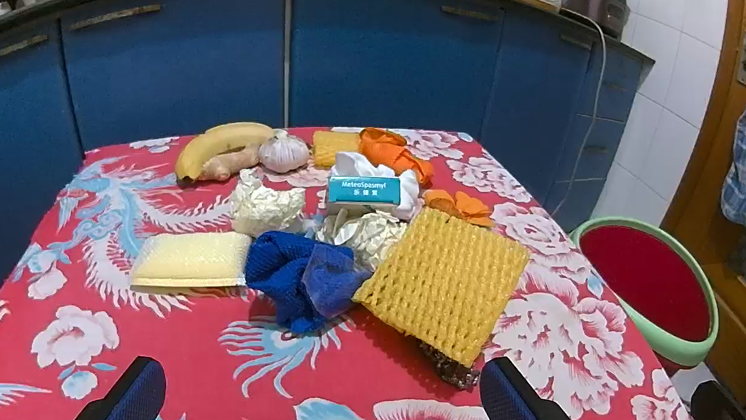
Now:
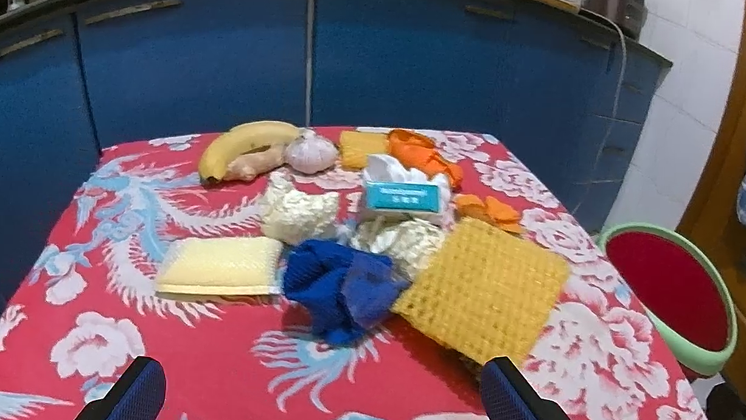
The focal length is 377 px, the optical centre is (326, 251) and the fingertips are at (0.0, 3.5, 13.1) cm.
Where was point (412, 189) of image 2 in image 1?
[374, 182]
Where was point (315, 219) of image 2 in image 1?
[281, 214]
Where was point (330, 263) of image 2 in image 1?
[291, 253]
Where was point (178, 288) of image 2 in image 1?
[151, 281]
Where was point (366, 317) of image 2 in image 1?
[327, 306]
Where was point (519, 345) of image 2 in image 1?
[475, 330]
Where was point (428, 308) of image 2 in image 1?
[387, 296]
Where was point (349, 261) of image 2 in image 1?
[309, 251]
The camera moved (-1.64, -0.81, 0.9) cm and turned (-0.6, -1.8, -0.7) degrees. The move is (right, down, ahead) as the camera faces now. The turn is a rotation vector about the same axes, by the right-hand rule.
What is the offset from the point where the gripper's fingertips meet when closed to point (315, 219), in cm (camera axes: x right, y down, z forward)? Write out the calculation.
Match in image 1: (281, 214)
Lens distortion: small
Corrected for the turn = (281, 214) rotated by (0.6, 1.8, 0.7) degrees = (293, 210)
Shift in x = 293 − 315 = -22 px
Pixels from centre = 293 − 326 = -33 px
Depth = (focal length × move right − pixels from centre × move ahead) / shift = (377 × (-1.64) − (-33) × 0.9) / (-22) = (-618.28 − (-29.7)) / (-22) = -588.58 / (-22) = 26.8 cm
Right of the camera = (x − centre x) × depth / focal length = (315 − 326) × 26.8 / 377 = -0.8 cm
Down from the camera = (y − centre y) × depth / focal length = (219 − 251) × 26.8 / 377 = -2.3 cm
From the fingertips = (right, down, depth) − fingertips = (-0.8, -2.3, 26.8) − (0.0, 3.5, 13.1) = (-0.8, -5.8, 13.7) cm
If I closed now, would that point be between the fingertips? no
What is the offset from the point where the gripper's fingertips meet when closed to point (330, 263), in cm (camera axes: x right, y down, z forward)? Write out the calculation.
Match in image 1: (291, 253)
Lens distortion: small
Corrected for the turn = (291, 253) rotated by (0.6, 1.8, 0.7) degrees = (303, 249)
Shift in x = 303 − 330 = -27 px
Pixels from centre = 303 − 326 = -23 px
Depth = (focal length × move right − pixels from centre × move ahead) / shift = (377 × (-1.64) − (-23) × 0.9) / (-27) = (-618.28 − (-20.7)) / (-27) = -597.58 / (-27) = 22.1 cm
Right of the camera = (x − centre x) × depth / focal length = (330 − 326) × 22.1 / 377 = 0.2 cm
Down from the camera = (y − centre y) × depth / focal length = (263 − 251) × 22.1 / 377 = 0.7 cm
From the fingertips = (right, down, depth) − fingertips = (0.2, 0.7, 22.1) − (0.0, 3.5, 13.1) = (0.2, -2.8, 9.0) cm
If I closed now, would that point be between the fingertips? no
